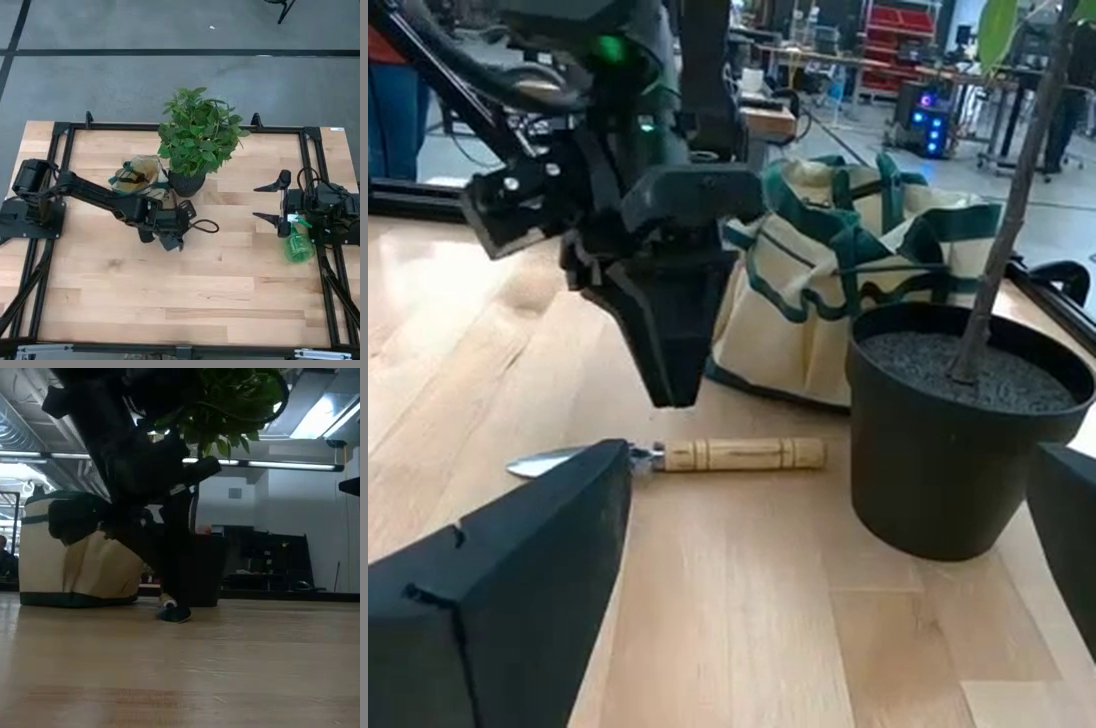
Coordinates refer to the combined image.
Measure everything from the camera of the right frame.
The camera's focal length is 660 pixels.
### lateral offset of the black pot at (961,437) from the gripper fingers?
(1) 7 cm to the right (2) 7 cm to the left
(1) 7 cm to the right

### Say whether the beige gardening bag at (820,242) is less than 10 cm from the pincer tips.
(1) Yes (2) No
(2) No

### find the forward offset of the black pot at (961,437) from the fingertips along the gripper's pointing direction
(1) 3 cm (2) 15 cm (3) 33 cm (4) 7 cm
(2) 15 cm

